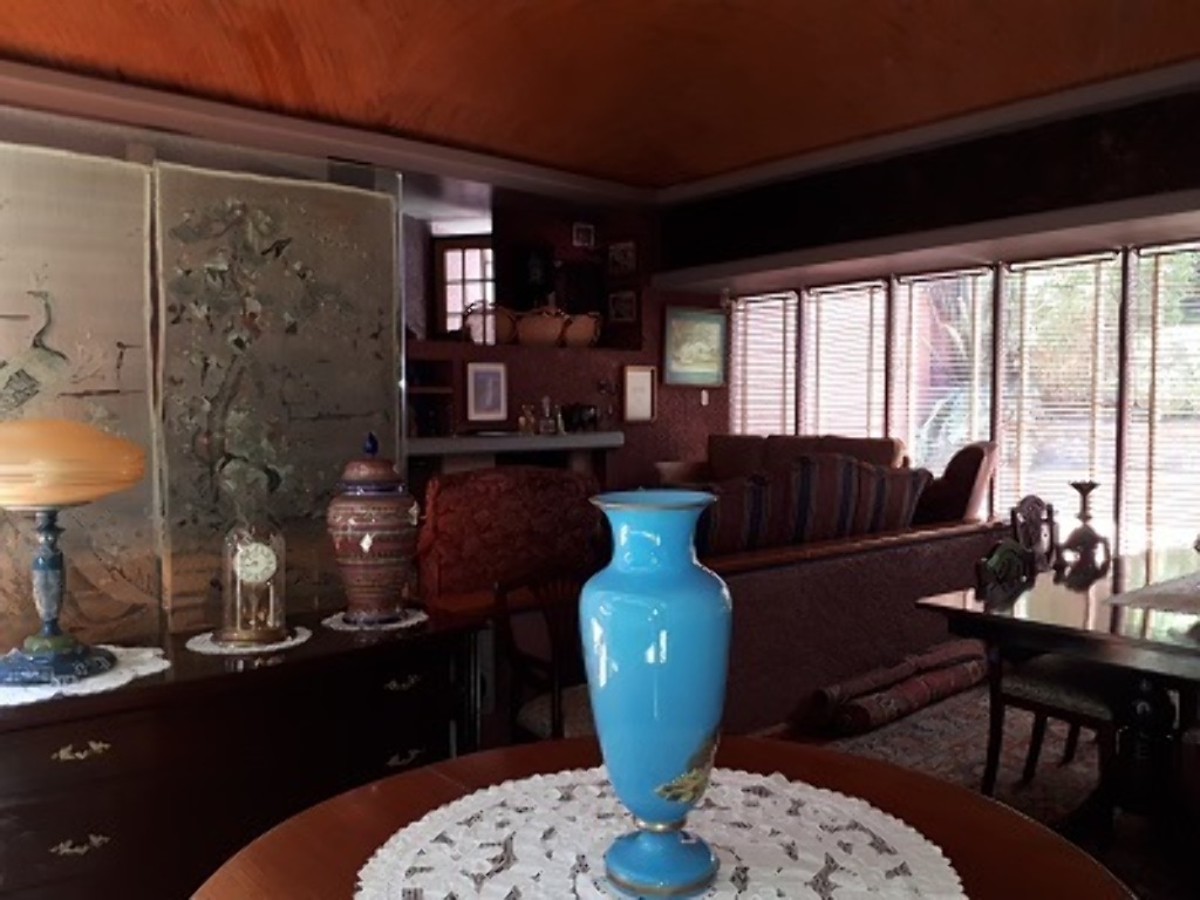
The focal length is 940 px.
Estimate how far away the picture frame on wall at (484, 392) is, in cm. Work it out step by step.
Endpoints: (487, 362), (487, 422)
Real span ≈ 38.4 cm
Apparent span = 422 − 362 = 60 px
Depth = focal length × real span / apparent span = 940 × 38.4 / 60 = 601.6 cm
